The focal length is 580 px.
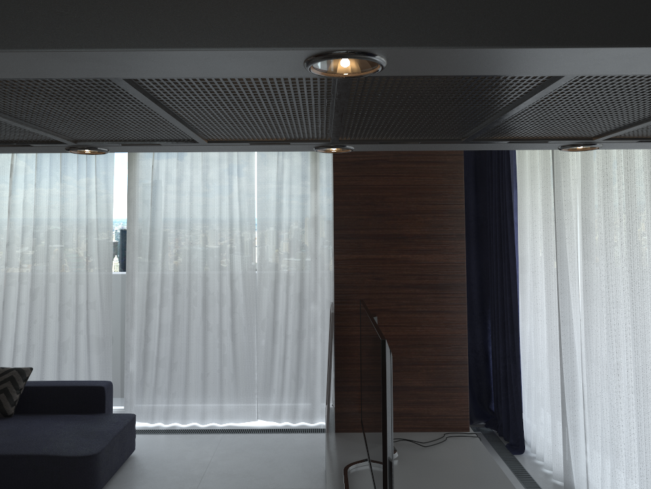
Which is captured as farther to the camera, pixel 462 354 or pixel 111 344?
pixel 111 344

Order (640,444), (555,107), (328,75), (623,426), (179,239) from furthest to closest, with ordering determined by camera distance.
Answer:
1. (179,239)
2. (623,426)
3. (640,444)
4. (555,107)
5. (328,75)

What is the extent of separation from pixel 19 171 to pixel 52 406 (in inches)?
83.0

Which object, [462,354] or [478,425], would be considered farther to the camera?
[478,425]

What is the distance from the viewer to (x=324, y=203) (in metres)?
5.21

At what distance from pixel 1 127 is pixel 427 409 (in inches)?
128

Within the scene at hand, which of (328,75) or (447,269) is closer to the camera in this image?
(328,75)

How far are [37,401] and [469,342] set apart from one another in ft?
11.8

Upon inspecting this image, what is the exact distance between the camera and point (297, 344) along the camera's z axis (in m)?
5.18

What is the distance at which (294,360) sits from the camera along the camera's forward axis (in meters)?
5.22

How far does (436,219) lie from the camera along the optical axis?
11.5 feet

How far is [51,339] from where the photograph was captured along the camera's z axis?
5.26 m

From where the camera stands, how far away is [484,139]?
701mm

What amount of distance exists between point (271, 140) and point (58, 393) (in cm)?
457

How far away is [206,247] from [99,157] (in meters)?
1.29

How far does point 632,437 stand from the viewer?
306cm

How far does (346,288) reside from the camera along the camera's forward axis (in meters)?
3.50

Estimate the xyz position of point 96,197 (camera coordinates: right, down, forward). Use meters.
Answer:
(-2.06, -0.42, 5.18)

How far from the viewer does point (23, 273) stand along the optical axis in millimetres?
5233

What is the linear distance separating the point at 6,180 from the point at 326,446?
3.86m

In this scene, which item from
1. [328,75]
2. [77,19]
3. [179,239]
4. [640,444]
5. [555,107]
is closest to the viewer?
[77,19]

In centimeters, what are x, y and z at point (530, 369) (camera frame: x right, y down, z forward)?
(156, 94, 452)

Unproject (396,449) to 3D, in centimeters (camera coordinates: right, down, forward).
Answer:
(37, 108, 317)
